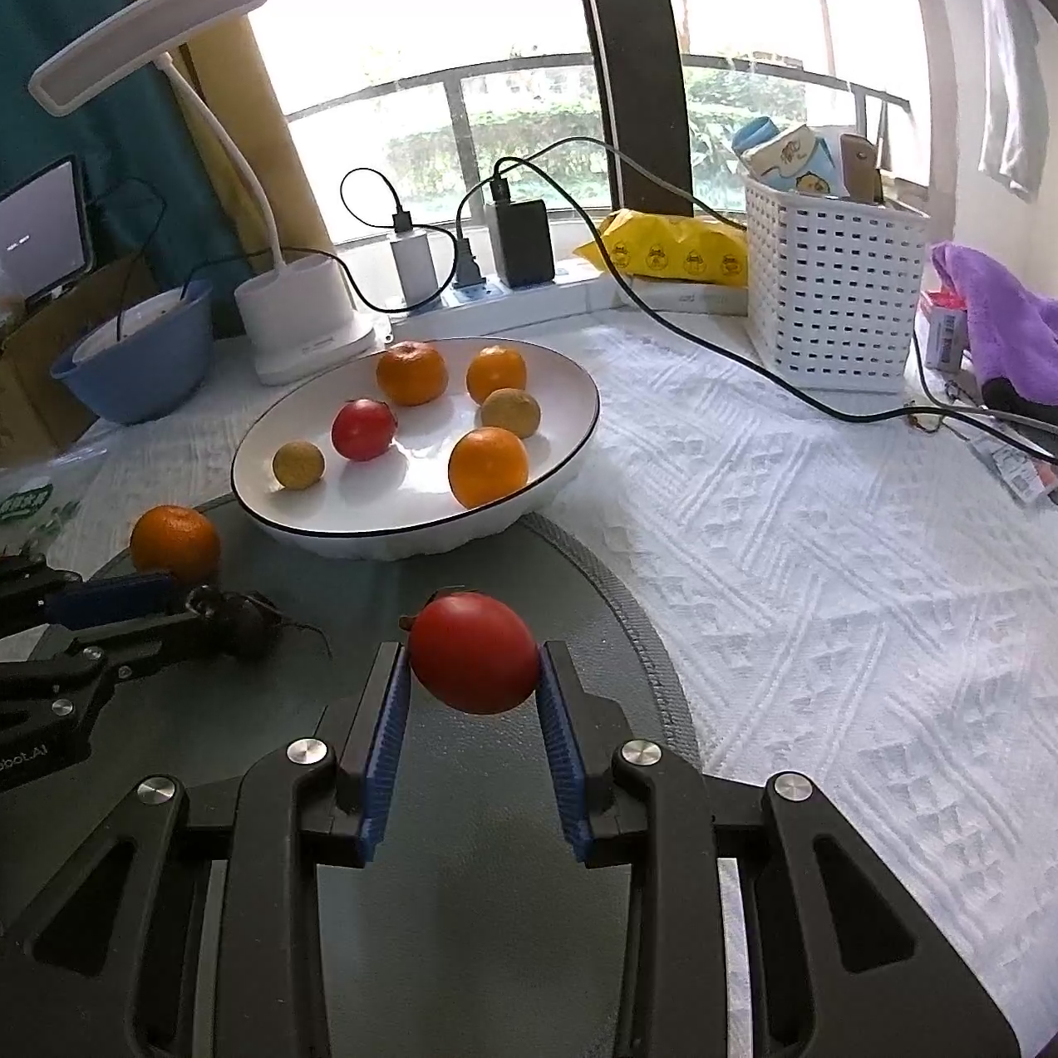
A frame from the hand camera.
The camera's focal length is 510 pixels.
Which way should the gripper drift, right or left, to bump into the orange at (177,543)?
left

To nest the red tomato at (474,652) onto the orange at (177,543), which horizontal direction must the red tomato at (474,652) move as the camera sees it: right or left?
left

